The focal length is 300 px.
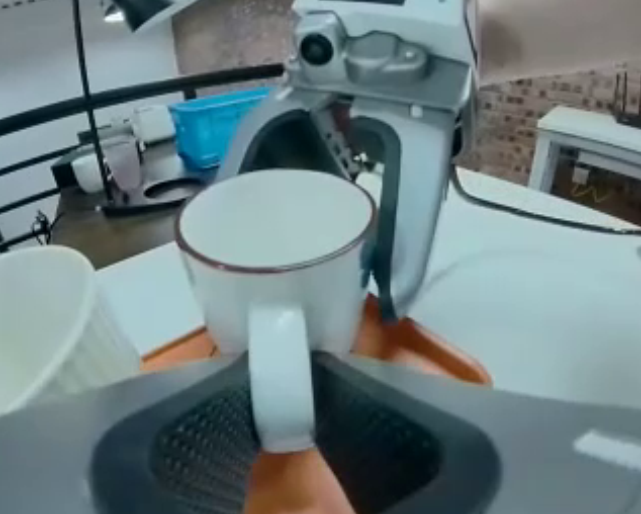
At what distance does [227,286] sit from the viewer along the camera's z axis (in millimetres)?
108

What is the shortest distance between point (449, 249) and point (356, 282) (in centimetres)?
29.0

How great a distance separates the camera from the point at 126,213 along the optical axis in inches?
19.23

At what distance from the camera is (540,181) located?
1119mm

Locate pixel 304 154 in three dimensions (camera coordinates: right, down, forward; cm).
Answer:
(-0.9, -6.2, 17.8)

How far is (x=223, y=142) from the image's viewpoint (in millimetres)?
677

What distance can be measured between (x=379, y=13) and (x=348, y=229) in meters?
0.100

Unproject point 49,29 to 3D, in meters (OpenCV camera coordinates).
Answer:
(-4.162, -3.369, 2.778)

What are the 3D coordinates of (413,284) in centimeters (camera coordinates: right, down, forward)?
(3.7, 1.1, 12.1)

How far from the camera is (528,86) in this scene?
150.0cm

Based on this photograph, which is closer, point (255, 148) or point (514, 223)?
point (255, 148)

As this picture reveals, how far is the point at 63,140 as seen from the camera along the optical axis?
362.5cm

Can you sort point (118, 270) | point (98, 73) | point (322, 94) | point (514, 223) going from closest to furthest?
1. point (322, 94)
2. point (118, 270)
3. point (514, 223)
4. point (98, 73)

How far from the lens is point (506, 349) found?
0.249 m

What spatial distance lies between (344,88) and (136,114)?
3.560 feet

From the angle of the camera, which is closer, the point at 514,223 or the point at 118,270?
the point at 118,270

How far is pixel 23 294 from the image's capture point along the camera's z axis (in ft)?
0.313

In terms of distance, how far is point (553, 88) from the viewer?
1.404 meters

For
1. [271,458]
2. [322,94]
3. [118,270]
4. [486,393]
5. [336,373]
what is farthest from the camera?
[118,270]

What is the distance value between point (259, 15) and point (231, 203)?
396.8 cm

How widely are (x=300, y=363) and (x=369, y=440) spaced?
3.3cm

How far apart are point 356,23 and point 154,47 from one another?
21.037ft

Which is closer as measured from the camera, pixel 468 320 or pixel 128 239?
pixel 468 320
